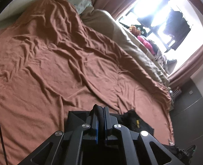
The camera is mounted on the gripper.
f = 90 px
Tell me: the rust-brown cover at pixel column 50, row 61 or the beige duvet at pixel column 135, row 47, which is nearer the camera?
rust-brown cover

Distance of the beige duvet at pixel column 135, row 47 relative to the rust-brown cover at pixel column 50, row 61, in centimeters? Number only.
89.1

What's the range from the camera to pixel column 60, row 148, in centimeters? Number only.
5.1

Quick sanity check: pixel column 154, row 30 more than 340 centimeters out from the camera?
Nope.

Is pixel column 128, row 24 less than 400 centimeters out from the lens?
Yep.

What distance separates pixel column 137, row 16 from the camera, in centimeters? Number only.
146.6

